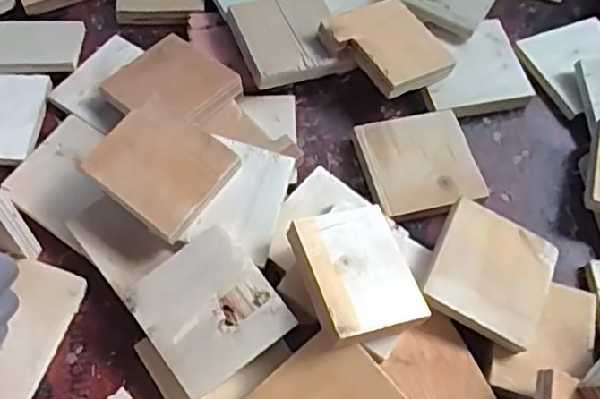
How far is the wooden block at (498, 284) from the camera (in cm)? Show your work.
Edge pixels: (435, 246), (545, 304)
Real size ≈ 9.1 cm
Apparent size = √((545 - 435)² + (304 - 246)²) = 124 px
Focal length ≈ 630 px
Depth = focal length · real size / apparent size = 630 · 9.1 / 124 = 46.2 cm
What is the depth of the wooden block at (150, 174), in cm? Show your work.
Edge pixels: (114, 126), (207, 203)
Real size ≈ 9.1 cm
Apparent size = √((207 - 114)² + (203 - 126)²) = 121 px
Depth = focal length · real size / apparent size = 630 · 9.1 / 121 = 47.4 cm
